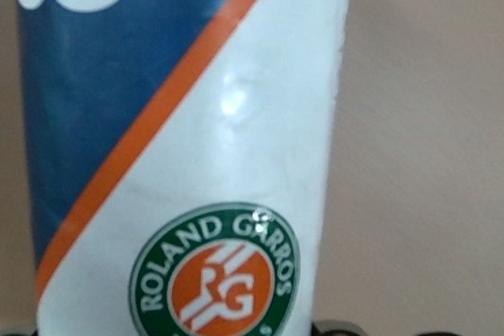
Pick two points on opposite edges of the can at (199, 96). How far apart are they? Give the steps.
True size ≈ 5.4 cm
Endpoints: (23, 96), (335, 96)
Size in the image = 335 - 23 = 312 px
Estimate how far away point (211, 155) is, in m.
0.083
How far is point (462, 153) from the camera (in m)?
0.240
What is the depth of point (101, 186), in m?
0.085
